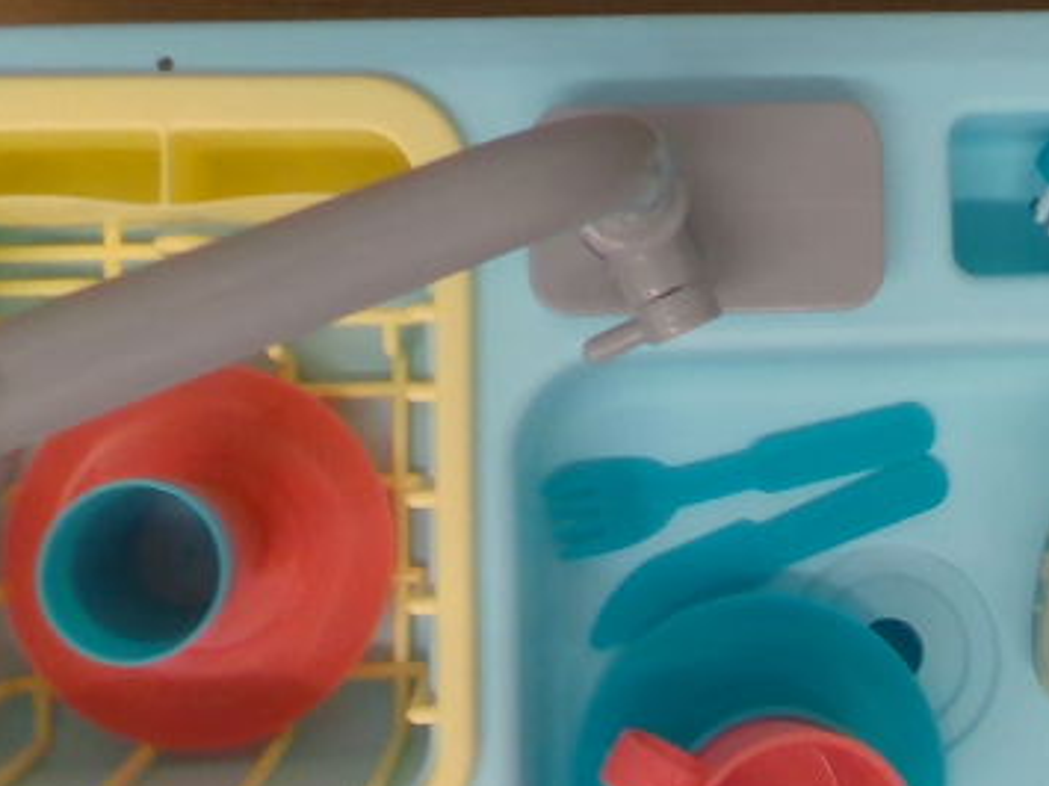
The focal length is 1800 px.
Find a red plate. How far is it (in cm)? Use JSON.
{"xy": [237, 435], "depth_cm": 46.6}
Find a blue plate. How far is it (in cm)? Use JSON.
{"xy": [743, 657], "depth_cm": 47.9}
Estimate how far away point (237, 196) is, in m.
0.453
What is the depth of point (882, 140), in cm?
42.0
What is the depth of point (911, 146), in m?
0.433
